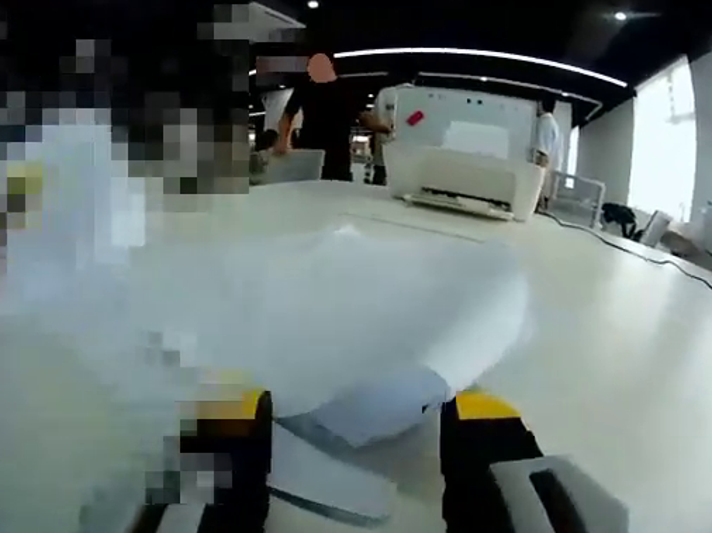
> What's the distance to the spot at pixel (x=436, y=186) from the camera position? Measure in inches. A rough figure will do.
30 inches
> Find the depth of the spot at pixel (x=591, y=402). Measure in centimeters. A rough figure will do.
11 centimeters
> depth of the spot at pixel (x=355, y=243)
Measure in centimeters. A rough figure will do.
36 centimeters
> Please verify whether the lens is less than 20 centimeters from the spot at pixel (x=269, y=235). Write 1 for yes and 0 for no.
0
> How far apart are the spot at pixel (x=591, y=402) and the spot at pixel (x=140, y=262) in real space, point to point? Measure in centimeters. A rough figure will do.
40 centimeters
